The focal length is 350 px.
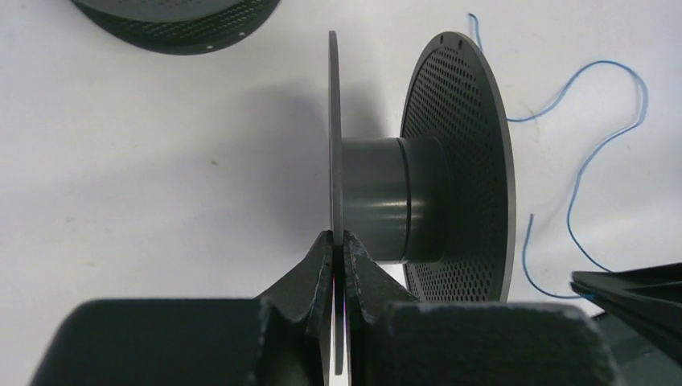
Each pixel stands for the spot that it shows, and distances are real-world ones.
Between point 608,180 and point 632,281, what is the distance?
0.599ft

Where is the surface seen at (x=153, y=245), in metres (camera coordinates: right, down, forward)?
(-0.164, 0.041, 0.294)

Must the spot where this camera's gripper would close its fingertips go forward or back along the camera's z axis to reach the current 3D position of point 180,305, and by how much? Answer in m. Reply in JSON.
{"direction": "back", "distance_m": 0.117}

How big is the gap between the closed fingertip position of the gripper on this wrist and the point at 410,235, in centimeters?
5.1

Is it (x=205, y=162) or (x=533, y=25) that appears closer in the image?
(x=205, y=162)

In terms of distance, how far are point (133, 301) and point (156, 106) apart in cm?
30.4

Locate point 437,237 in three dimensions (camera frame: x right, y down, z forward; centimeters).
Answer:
(4.9, 2.1, 18.6)

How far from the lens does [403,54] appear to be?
1.087 feet

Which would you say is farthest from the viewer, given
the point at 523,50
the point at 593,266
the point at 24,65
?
the point at 593,266

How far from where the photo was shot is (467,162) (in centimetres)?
16.5

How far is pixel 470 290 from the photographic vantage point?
0.159 m

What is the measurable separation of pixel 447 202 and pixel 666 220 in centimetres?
38.9

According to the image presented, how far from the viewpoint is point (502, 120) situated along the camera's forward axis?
0.459 feet

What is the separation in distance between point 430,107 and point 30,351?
1.187 ft

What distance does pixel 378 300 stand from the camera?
7.6 centimetres

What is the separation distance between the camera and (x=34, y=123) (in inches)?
10.77

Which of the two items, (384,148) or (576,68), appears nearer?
(384,148)

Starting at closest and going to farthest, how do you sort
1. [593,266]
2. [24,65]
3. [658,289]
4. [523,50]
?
[658,289] < [24,65] < [523,50] < [593,266]

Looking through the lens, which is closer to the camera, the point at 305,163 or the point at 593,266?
the point at 305,163

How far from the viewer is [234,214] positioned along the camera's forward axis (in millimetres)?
306

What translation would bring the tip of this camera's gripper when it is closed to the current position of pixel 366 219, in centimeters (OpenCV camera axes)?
(1.2, -0.7, 3.2)

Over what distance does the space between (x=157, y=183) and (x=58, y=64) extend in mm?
119

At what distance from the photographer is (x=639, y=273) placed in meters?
0.246

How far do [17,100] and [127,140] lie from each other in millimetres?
84

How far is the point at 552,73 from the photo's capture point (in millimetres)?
364

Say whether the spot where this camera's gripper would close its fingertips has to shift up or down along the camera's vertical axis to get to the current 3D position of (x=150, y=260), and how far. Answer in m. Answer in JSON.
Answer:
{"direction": "down", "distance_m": 0.035}

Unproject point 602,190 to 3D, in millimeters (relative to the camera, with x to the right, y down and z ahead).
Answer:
(285, -8, 382)
